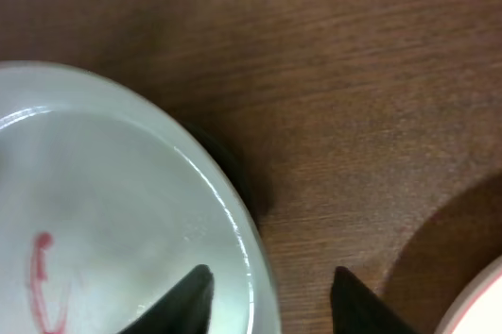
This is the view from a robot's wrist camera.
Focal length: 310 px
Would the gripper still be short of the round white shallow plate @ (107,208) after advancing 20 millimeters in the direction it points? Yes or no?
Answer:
yes
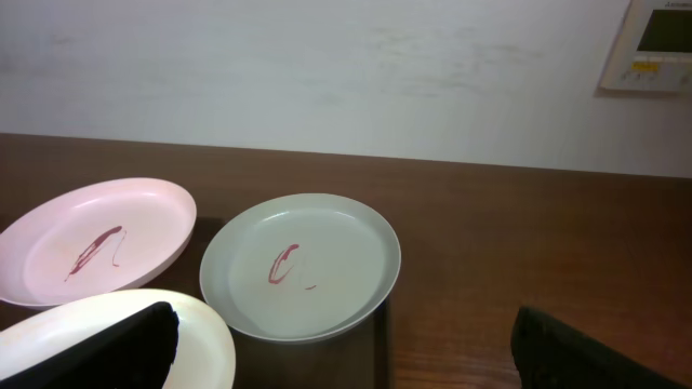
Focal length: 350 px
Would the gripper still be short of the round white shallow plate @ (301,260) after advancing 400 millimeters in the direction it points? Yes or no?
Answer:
no
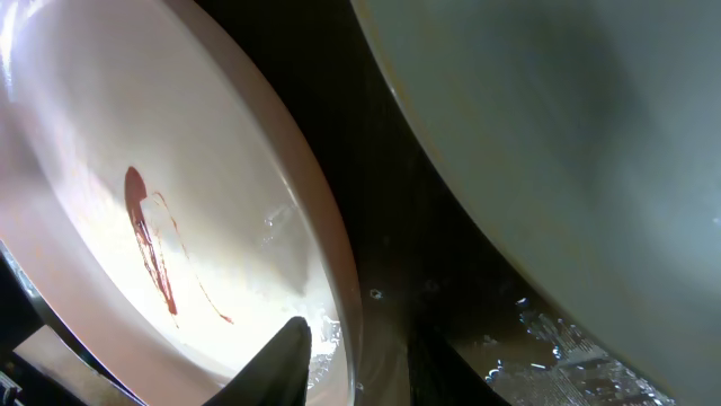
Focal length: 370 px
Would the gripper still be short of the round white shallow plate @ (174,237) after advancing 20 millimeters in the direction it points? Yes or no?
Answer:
yes
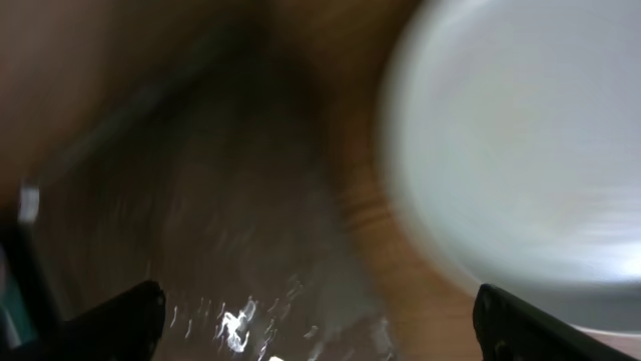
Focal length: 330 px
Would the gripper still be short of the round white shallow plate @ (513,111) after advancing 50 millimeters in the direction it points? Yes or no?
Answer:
yes
